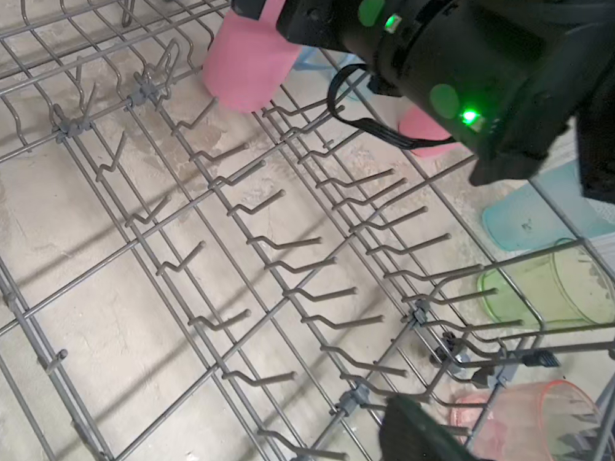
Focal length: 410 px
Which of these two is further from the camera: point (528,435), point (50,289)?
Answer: point (528,435)
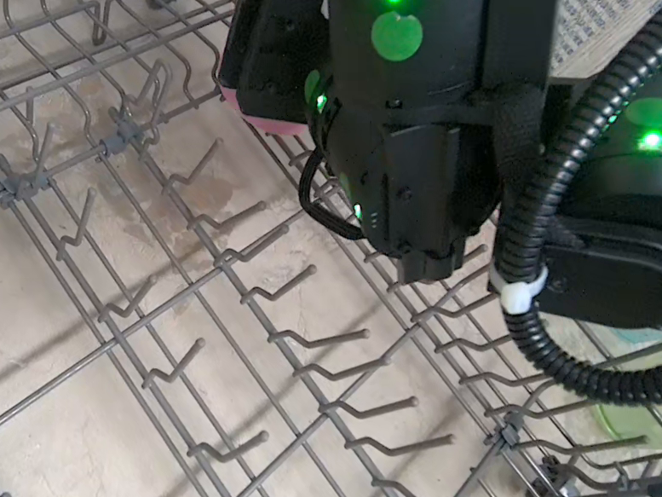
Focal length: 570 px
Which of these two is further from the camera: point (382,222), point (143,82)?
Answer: point (143,82)
